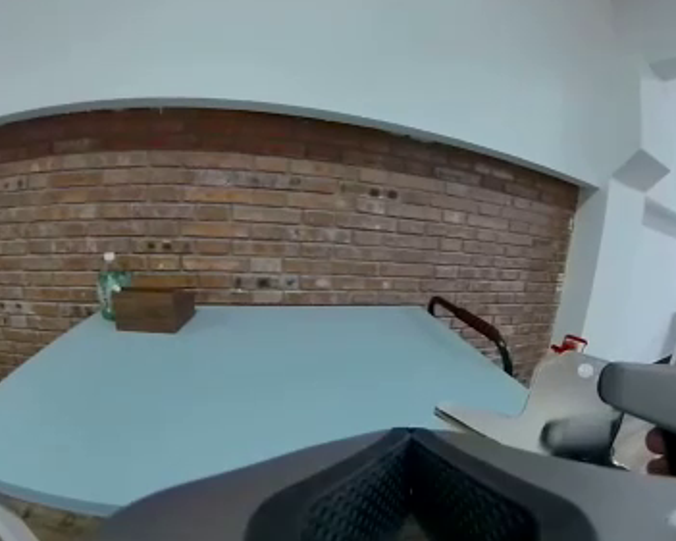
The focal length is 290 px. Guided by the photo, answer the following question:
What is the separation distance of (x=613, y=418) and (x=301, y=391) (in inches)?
21.81

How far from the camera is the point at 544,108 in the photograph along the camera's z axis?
933 mm

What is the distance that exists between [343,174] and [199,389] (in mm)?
803

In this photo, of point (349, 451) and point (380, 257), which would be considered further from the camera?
point (380, 257)

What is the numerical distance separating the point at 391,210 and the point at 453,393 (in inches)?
28.27

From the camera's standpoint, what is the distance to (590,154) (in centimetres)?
100.6

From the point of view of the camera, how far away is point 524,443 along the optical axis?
13.0cm

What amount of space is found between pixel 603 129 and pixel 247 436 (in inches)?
71.86

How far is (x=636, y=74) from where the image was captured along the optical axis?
779 millimetres

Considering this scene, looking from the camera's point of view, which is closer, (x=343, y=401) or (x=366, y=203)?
(x=343, y=401)

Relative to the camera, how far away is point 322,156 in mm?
1006

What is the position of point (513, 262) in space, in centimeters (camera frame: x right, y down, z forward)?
(81.9, -4.4, 120.5)

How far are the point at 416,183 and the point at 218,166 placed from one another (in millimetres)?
711

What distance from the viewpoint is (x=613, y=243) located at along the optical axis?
1.068 meters

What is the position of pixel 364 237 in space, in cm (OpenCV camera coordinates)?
(9.8, -12.3, 108.1)

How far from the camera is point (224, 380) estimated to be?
60.3cm

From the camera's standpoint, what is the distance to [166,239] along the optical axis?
3.221ft

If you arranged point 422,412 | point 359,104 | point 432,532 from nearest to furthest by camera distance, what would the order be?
point 432,532
point 422,412
point 359,104

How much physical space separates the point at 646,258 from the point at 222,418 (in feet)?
8.568

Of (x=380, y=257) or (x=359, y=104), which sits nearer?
(x=359, y=104)

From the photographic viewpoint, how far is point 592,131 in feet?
3.217

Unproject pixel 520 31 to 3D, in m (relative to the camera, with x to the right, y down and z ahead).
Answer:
(0.686, -1.015, 0.854)

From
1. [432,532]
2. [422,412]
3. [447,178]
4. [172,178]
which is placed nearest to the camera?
[432,532]
